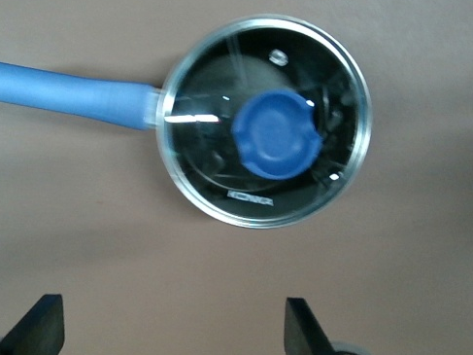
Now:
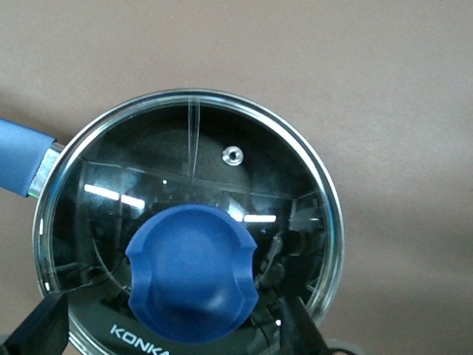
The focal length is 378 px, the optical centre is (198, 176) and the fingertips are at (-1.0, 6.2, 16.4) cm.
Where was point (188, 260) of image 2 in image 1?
[271, 128]
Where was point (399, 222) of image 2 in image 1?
[411, 77]
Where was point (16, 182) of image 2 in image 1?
[138, 120]
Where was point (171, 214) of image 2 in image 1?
[253, 104]
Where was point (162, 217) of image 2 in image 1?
[249, 106]
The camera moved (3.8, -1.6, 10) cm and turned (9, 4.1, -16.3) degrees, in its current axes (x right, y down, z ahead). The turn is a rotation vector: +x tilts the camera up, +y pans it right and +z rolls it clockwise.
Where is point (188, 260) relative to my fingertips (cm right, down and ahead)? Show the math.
Match in image 1: (271, 128)
Lens distortion: small
Without the rotation = (271, 128) rotated by (-9, -4.1, 16.3) degrees = (245, 205)
Disparity in x = 245 - 188 = 57 px
Pixels from centre = 245 - 198 = 47 px
Depth = (focal length × move right - pixels from centre × move ahead) / disparity = (378 × 3.8 - 47 × 10) / 57 = (1436.4 - 470) / 57 = 966.4 / 57 = 17.0 cm
Right of the camera = (x - centre x) × depth / focal length = (188 - 198) × 17.0 / 378 = -0.4 cm
Down from the camera = (y - centre y) × depth / focal length = (260 - 176) × 17.0 / 378 = 3.8 cm
From the fingertips = (right, down, depth) - fingertips = (-0.4, 3.8, 17.0) - (-1.0, 6.2, 16.4) = (0.6, -2.4, 0.6) cm
Between the fingers? no
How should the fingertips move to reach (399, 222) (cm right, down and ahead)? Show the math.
Match in image 1: (411, 77)
Lens distortion: small
Without the rotation = (411, 77) rotated by (-9, -4.1, 16.3) degrees = (384, 196)
Disparity in y = 196 - 222 = -26 px
Pixels from centre = 196 - 176 = 20 px
Depth = (focal length × move down - pixels from centre × move ahead) / disparity = (378 × (-1.6) - 20 × 10) / (-26) = (-604.8 - 200) / (-26) = -804.8 / (-26) = 31.0 cm
Right of the camera ≈ 16.7 cm
Down from the camera ≈ 3.8 cm
From the fingertips = (right, down, depth) - fingertips = (16.7, 3.8, 31.0) - (-1.0, 6.2, 16.4) = (17.7, -2.4, 14.6) cm
Between the fingers? no
